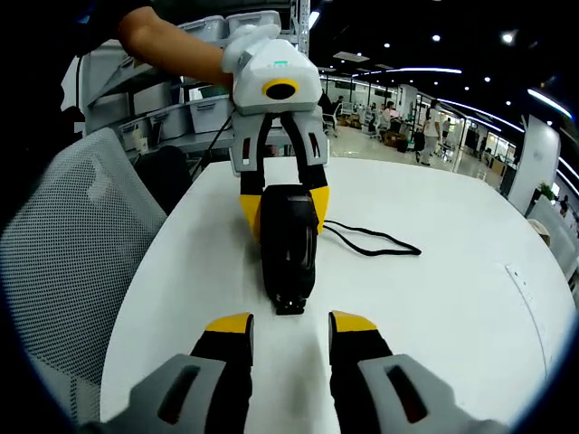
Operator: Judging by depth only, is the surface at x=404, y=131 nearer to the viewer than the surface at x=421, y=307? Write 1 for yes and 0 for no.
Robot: 0
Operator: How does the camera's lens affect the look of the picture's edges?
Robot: The wide-angle view bends shapes near the edges and leaves the corners dark.
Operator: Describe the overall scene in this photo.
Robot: A hand-held gripper with yellow-tipped fingers holds a black object with a cord over a white table, while another pair of yellow-tipped fingers reaches in from the bottom edge. A grey mesh chair and shelves of plastic bins are on the left. Behind the table is a large office-like space with a dark ceiling, bright lights and people in the distance.
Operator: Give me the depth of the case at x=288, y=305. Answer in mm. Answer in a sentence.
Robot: It's roughly 151 millimeters from the lens.
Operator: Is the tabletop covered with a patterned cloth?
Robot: No, it's bare and white.
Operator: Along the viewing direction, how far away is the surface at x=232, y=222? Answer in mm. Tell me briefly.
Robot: About 260 millimeters.
